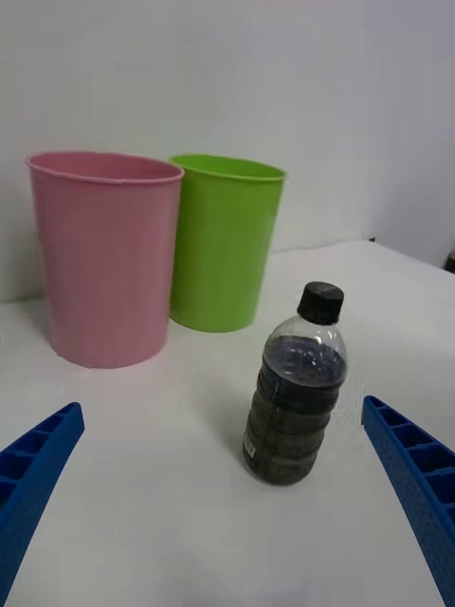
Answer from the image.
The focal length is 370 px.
Let's figure out how wide the cap at (321, 301) is. Answer: 1.2 in.
